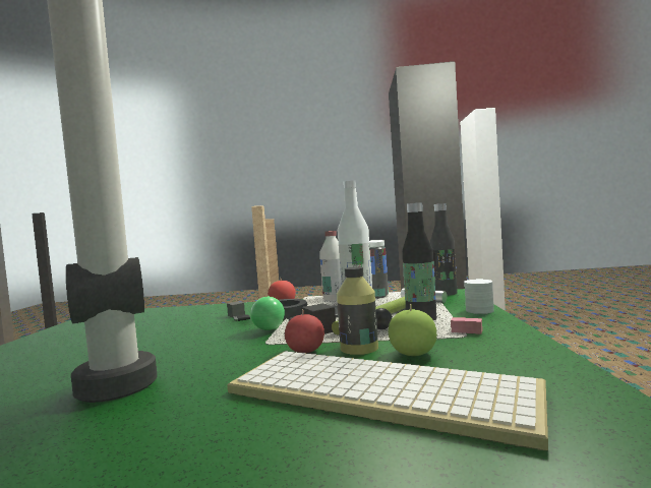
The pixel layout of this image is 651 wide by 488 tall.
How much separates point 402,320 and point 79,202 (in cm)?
46.3

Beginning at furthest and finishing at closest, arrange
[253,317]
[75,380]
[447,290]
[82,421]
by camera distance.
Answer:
[447,290], [253,317], [75,380], [82,421]

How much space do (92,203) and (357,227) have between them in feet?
1.870

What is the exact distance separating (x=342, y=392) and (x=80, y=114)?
466 millimetres

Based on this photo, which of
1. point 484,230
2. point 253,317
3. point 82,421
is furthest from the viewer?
point 484,230

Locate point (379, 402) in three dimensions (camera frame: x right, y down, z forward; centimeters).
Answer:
(5.7, 16.7, 42.1)

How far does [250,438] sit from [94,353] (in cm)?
27.3

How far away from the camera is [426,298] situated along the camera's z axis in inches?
30.25

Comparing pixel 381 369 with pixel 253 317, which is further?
pixel 253 317

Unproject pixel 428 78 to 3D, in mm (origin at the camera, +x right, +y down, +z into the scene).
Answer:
(494, -791, 1908)

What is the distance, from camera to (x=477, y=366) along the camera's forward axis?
539mm

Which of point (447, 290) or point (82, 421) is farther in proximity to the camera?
point (447, 290)

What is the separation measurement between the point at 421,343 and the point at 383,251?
0.477 meters

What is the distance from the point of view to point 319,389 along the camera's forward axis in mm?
461

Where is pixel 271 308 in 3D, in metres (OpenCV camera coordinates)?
(-0.105, 0.125, 0.772)

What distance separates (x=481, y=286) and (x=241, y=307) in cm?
53.9

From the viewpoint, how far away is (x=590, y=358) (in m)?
2.224

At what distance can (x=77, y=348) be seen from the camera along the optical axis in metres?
0.777

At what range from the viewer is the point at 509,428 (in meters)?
0.357

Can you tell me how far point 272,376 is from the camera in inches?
20.17

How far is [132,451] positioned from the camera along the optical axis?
1.280 ft

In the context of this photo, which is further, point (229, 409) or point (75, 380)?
point (75, 380)

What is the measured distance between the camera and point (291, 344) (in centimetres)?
62.9
